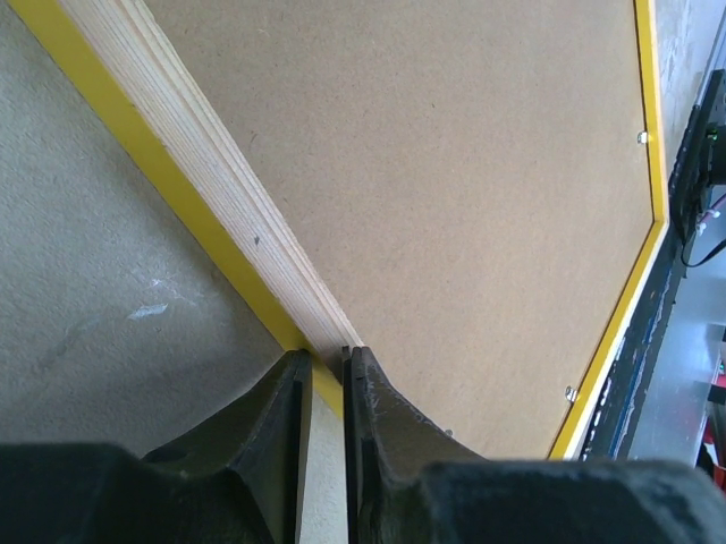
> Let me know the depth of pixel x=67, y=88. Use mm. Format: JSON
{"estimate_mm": 100}
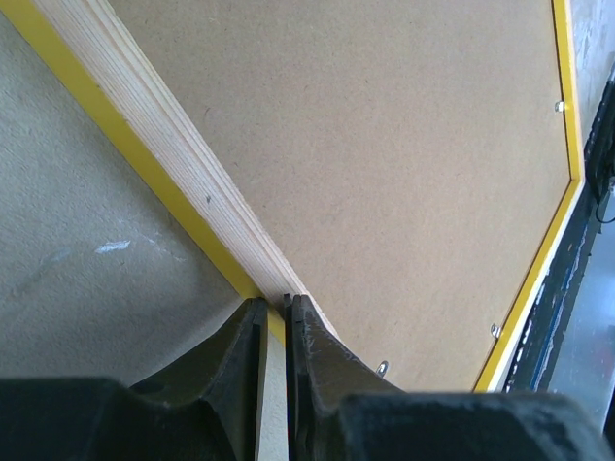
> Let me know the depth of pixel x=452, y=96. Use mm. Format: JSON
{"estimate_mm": 234}
